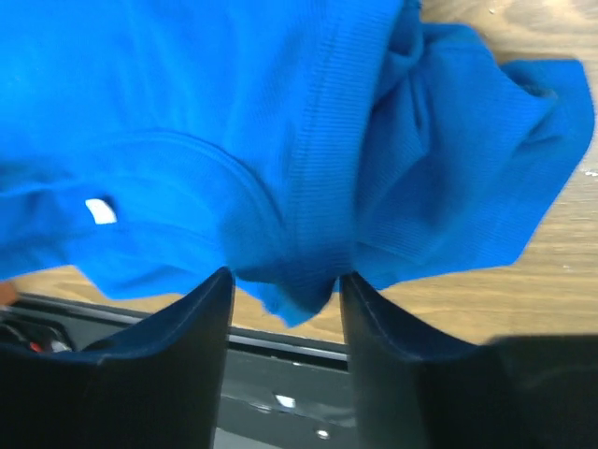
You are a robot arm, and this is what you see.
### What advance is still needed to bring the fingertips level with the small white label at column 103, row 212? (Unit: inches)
2.5in

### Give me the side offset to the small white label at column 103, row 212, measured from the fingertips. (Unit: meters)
Left 0.110m

